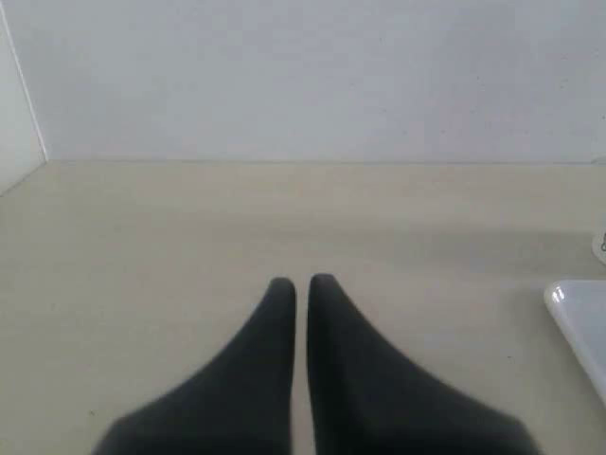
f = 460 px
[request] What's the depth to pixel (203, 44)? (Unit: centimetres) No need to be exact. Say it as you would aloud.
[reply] Sixty-one centimetres.
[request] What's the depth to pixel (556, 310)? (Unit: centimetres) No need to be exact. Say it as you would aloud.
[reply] Thirty-nine centimetres.
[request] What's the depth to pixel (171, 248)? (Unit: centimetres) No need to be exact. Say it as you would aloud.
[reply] Fifty centimetres.
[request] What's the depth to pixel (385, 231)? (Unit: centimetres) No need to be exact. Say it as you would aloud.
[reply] Fifty-two centimetres.
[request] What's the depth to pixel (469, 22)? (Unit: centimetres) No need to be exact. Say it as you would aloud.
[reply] Fifty-eight centimetres.
